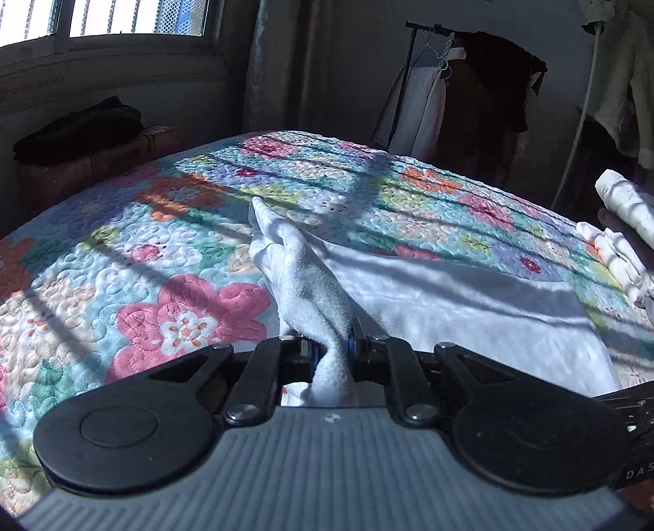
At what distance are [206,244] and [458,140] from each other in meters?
1.076

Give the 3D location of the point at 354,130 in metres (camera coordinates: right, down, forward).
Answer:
(0.120, -0.591, 1.405)

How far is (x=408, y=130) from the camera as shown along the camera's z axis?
3.634 ft

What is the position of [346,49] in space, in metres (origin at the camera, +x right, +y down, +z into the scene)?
(0.076, -0.994, 1.256)

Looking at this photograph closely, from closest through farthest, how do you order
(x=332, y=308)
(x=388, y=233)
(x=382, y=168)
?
(x=332, y=308)
(x=388, y=233)
(x=382, y=168)

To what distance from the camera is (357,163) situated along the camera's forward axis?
0.756m

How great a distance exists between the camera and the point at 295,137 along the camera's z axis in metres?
0.908

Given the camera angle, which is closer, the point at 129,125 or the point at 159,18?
the point at 129,125

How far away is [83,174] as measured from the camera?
442 mm

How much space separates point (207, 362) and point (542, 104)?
1.430m

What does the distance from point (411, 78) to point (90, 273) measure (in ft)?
4.110

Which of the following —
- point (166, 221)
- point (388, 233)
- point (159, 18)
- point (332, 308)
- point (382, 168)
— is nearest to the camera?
point (332, 308)

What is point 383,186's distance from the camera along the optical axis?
661 millimetres

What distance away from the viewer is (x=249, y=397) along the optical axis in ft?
0.223

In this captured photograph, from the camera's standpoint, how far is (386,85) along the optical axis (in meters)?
1.261

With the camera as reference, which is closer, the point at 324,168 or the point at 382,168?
the point at 324,168

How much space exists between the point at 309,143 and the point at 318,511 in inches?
36.42

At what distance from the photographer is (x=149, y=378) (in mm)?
68

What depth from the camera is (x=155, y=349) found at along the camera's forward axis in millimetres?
233

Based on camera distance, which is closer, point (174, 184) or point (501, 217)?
point (174, 184)

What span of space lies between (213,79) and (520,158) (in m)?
1.332

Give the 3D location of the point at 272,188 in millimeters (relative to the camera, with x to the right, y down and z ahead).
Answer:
(-109, -120, 557)

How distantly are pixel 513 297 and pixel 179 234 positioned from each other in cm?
45.2
